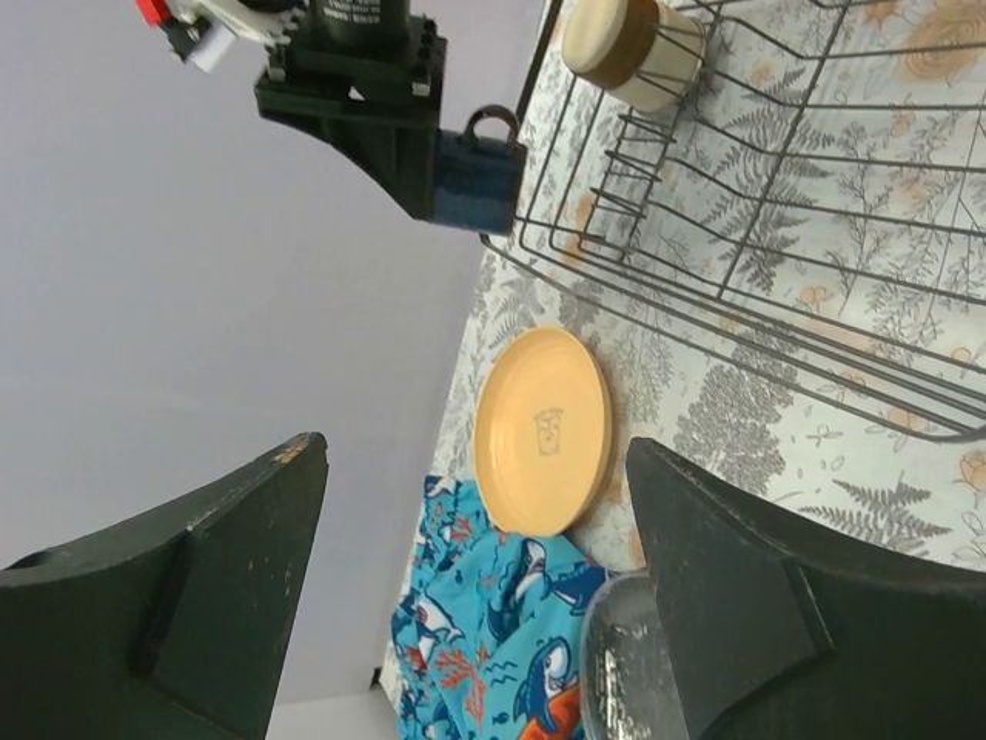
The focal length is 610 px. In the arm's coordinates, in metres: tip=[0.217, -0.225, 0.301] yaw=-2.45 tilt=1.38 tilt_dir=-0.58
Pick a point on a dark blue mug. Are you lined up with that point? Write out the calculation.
Dark blue mug: pixel (478, 181)
Going straight down, the gripper lands at: (953, 520)
Error right in the image ≈ -0.152 m
Error up in the image ≈ 0.217 m
Image right, in the arm's axes = (cos(yaw), sin(yaw)) = (cos(-2.45), sin(-2.45)) = (-0.770, -0.638)
Image up, in the arm's axes = (-sin(yaw), cos(yaw)) = (0.638, -0.770)
Move = error right × image right + error up × image up = -0.152 × (-0.770, -0.638) + 0.217 × (0.638, -0.770) = (0.255, -0.070) m
Goal = tip + move = (0.217, -0.225) + (0.255, -0.070) = (0.472, -0.295) m
Distance to move = √(0.255² + (-0.070)²) = 0.264 m
Lined up (within 0.02 m)? 0.264 ≥ 0.02, so no
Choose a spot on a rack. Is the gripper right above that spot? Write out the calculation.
Rack: pixel (786, 222)
Going straight down, the gripper lands at: (953, 520)
Error right in the image ≈ -0.051 m
Error up in the image ≈ 0.198 m
Image right, in the arm's axes = (cos(yaw), sin(yaw)) = (cos(-2.45), sin(-2.45)) = (-0.770, -0.638)
Image up, in the arm's axes = (-sin(yaw), cos(yaw)) = (0.638, -0.770)
Move = error right × image right + error up × image up = -0.051 × (-0.770, -0.638) + 0.198 × (0.638, -0.770) = (0.166, -0.120) m
Goal = tip + move = (0.217, -0.225) + (0.166, -0.120) = (0.383, -0.345) m
Distance to move = √(0.166² + (-0.120)²) = 0.205 m
Lined up (within 0.02 m)? 0.205 ≥ 0.02, so no
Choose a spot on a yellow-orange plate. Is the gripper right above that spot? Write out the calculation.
Yellow-orange plate: pixel (543, 432)
Going straight down, the gripper lands at: (953, 520)
Error right in the image ≈ -0.316 m
Error up in the image ≈ 0.110 m
Image right, in the arm's axes = (cos(yaw), sin(yaw)) = (cos(-2.45), sin(-2.45)) = (-0.770, -0.638)
Image up, in the arm's axes = (-sin(yaw), cos(yaw)) = (0.638, -0.770)
Move = error right × image right + error up × image up = -0.316 × (-0.770, -0.638) + 0.110 × (0.638, -0.770) = (0.314, 0.117) m
Goal = tip + move = (0.217, -0.225) + (0.314, 0.117) = (0.531, -0.108) m
Distance to move = √(0.314² + 0.117²) = 0.335 m
Lined up (within 0.02 m)? 0.335 ≥ 0.02, so no
